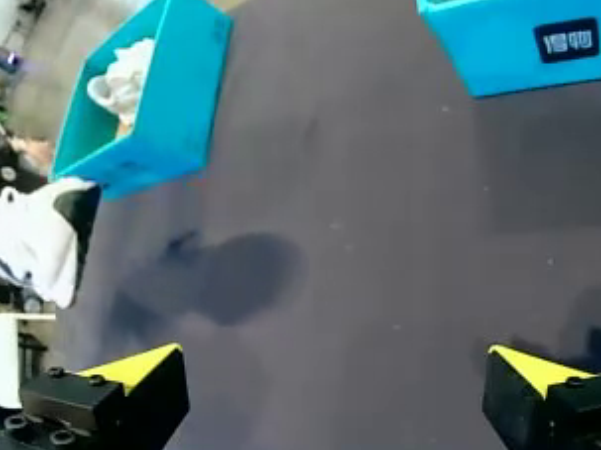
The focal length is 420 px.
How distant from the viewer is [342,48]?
1.686 ft

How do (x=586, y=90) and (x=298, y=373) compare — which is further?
(x=298, y=373)

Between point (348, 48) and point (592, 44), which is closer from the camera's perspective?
point (592, 44)

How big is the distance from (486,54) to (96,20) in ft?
16.681

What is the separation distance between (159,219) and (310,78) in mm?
347

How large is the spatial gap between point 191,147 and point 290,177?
189 millimetres

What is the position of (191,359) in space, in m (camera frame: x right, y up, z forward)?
(-0.157, -0.192, 0.561)

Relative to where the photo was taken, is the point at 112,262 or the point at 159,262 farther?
the point at 112,262

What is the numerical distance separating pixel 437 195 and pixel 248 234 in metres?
0.253

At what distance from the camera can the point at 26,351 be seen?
3091 mm

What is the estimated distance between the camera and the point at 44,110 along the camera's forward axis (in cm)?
430.8

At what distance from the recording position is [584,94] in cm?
31.2

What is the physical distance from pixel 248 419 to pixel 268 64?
19.63 inches

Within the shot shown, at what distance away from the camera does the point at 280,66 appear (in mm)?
581

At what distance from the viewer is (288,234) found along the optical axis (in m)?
0.498

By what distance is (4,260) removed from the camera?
34.4 cm

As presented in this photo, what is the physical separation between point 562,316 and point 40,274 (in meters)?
0.452

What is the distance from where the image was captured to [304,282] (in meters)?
0.468

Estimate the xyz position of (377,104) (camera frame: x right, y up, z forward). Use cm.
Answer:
(8.8, 13.9, 45.8)

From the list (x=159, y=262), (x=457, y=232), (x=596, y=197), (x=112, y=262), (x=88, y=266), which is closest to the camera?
(x=596, y=197)

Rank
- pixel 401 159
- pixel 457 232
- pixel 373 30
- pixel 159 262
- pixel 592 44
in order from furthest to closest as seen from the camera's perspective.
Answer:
pixel 159 262, pixel 373 30, pixel 401 159, pixel 457 232, pixel 592 44

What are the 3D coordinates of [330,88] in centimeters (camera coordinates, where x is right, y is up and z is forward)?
(3.6, 17.4, 51.0)

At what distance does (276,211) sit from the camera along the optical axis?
1.700ft
